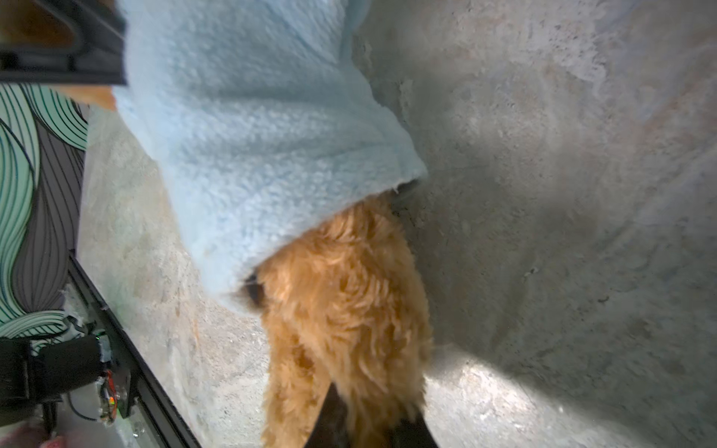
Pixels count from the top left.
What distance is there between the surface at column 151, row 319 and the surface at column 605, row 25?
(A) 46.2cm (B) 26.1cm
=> A
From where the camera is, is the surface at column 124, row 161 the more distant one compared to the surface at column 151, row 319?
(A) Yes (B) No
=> A
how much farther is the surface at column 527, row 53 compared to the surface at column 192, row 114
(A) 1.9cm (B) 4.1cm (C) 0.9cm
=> B
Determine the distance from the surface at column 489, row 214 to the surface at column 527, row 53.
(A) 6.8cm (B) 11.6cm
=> A
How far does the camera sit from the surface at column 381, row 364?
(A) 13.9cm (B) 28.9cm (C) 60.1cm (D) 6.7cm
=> D
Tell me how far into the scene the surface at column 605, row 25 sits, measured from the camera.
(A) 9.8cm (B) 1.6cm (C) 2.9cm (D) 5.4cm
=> A
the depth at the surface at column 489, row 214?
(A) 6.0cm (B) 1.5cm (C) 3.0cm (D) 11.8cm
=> D
